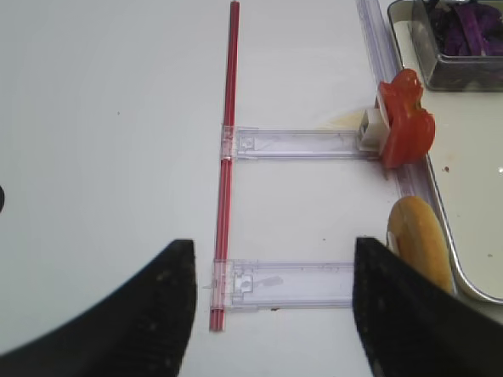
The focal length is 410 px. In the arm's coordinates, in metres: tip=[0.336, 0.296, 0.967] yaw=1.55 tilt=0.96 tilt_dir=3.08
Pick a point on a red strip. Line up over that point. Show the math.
Red strip: pixel (224, 195)
Spot straight below the gripper: (258, 375)
Gap right in the image: about -0.032 m
Gap up in the image: about 0.146 m
Image right, in the arm's axes = (cos(yaw), sin(yaw)) = (cos(1.55), sin(1.55)) = (0.021, 1.000)
Image up, in the arm's axes = (-sin(yaw), cos(yaw)) = (-1.000, 0.021)
Move = gap right * image right + gap up * image up = -0.032 * (0.021, 1.000) + 0.146 * (-1.000, 0.021) = (-0.147, -0.029) m
Goal = tip + move = (0.336, 0.296) + (-0.147, -0.029) = (0.189, 0.267) m
Distance to move = sqrt((-0.147)^2 + (-0.029)^2) = 0.150 m
Lined up before the move (within 0.02 m)? 0.150 >= 0.02, so no
